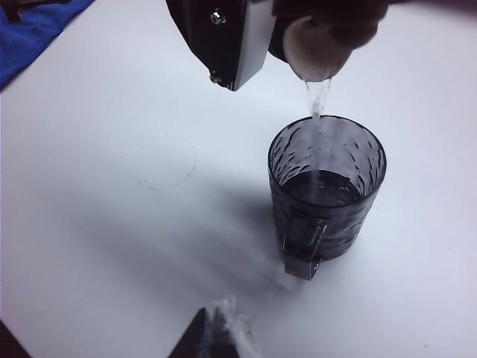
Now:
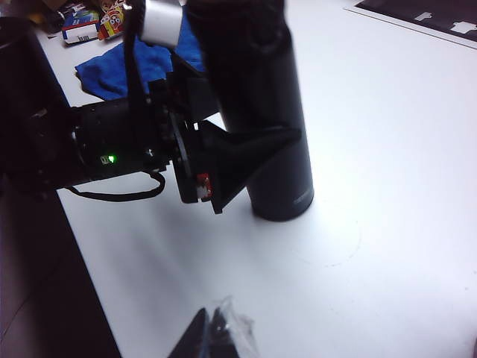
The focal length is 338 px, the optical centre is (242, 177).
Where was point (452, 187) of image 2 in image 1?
[264, 106]
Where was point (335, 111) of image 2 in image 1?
[172, 57]
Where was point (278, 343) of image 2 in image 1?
[133, 254]
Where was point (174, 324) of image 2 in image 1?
[39, 266]
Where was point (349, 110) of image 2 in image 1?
[184, 55]
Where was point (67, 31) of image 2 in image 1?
out of view
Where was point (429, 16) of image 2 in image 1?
out of view
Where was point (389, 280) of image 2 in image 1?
[218, 185]
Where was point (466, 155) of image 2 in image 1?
[274, 79]
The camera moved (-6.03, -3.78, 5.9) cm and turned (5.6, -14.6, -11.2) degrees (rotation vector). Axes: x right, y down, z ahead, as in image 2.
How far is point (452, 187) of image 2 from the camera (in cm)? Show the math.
Same point in image 1: (264, 106)
Lens distortion: small
With the camera's turn undone = (264, 106) rotated by (-5.6, 14.6, 11.2) degrees = (363, 151)
Shift in x = 363 - 452 = -89 px
Pixels from centre = 363 - 242 = 121 px
Depth = (focal length * move right - pixels from centre * move ahead) / shift = (338 * (-6.03) - 121 * 5.9) / (-89) = (-2038.14 - 713.9) / (-89) = -2752.04 / (-89) = 30.9 cm
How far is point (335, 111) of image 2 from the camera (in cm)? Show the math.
Same point in image 1: (172, 57)
Lens distortion: small
With the camera's turn undone = (172, 57) rotated by (-5.6, 14.6, 11.2) degrees = (280, 92)
Shift in x = 280 - 335 = -55 px
Pixels from centre = 280 - 242 = 38 px
Depth = (focal length * move right - pixels from centre * move ahead) / shift = (338 * (-6.03) - 38 * 5.9) / (-55) = (-2038.14 - 224.2) / (-55) = -2262.34 / (-55) = 41.1 cm
